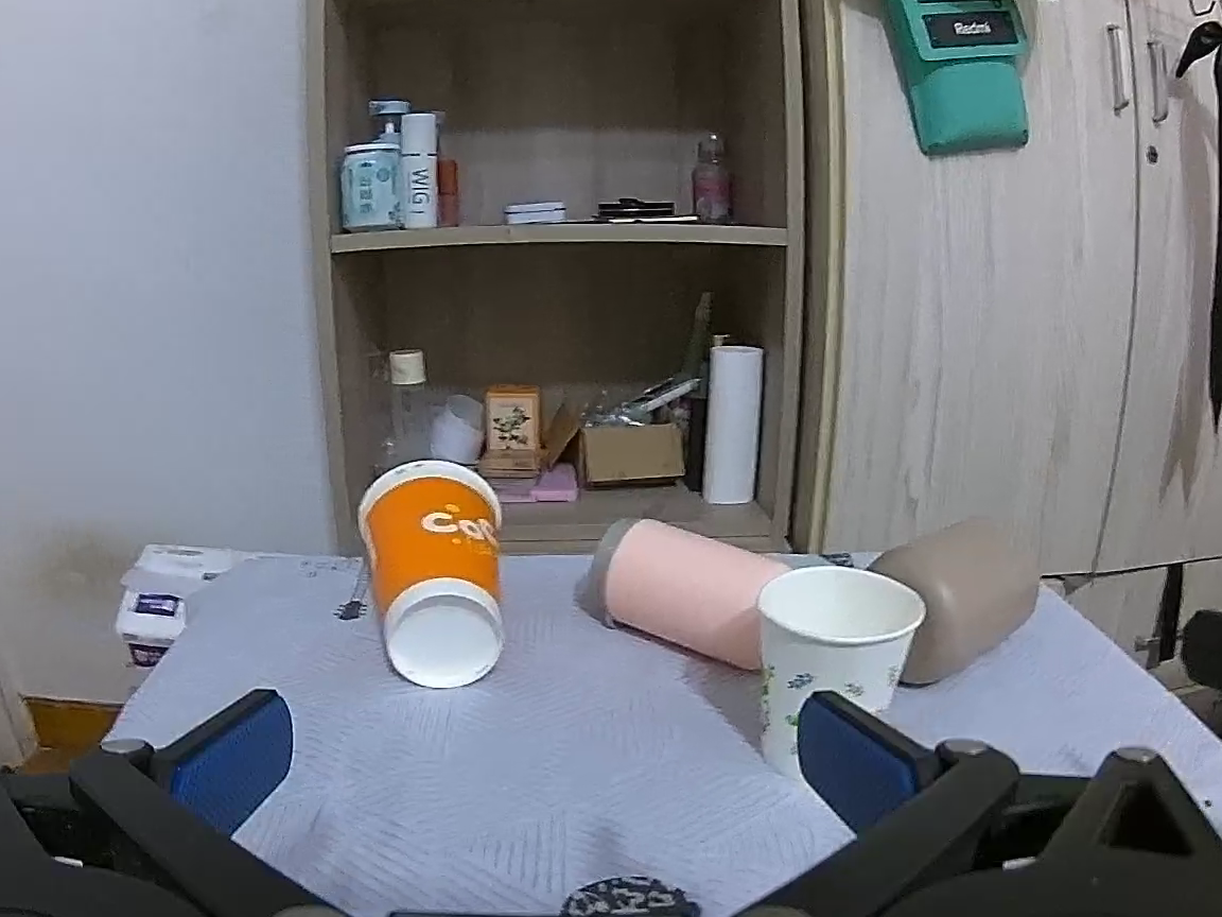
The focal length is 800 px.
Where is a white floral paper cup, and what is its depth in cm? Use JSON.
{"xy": [853, 611], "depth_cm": 33.2}
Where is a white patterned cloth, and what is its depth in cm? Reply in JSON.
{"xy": [606, 750], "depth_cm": 34.5}
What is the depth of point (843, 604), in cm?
33.3
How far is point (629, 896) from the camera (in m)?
0.259
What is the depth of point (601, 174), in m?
0.942
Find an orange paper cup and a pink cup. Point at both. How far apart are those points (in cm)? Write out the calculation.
Orange paper cup: at (429, 521), depth ~ 42.5 cm
Pink cup: at (670, 583), depth ~ 40.9 cm
Gap across the image ~ 13.2 cm
Depth gap = 42.5 - 40.9 = 1.6 cm
Total distance = sqrt(gap across the image**2 + depth gap**2) = sqrt(13.2**2 + 1.6**2) = 13.3 cm
